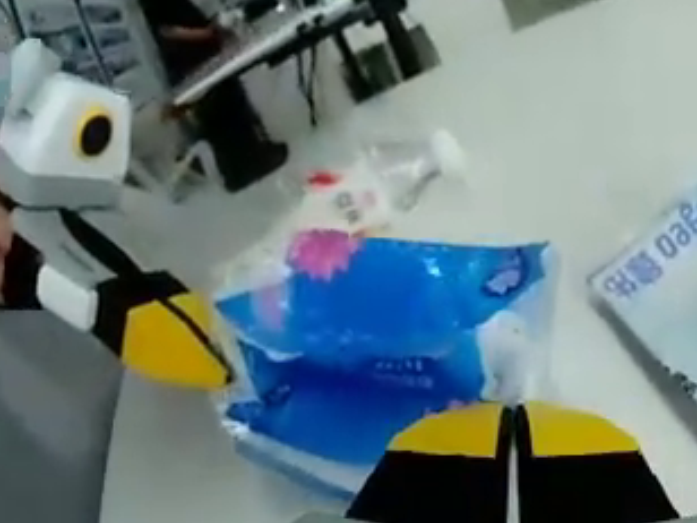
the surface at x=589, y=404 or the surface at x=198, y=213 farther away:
The surface at x=198, y=213.
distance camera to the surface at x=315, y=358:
17.6 cm.
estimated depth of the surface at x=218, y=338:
21.2 cm.
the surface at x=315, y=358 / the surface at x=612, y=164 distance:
23.8 cm.
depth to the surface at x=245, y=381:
19.9 cm.
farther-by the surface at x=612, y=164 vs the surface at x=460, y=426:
18.4 cm.
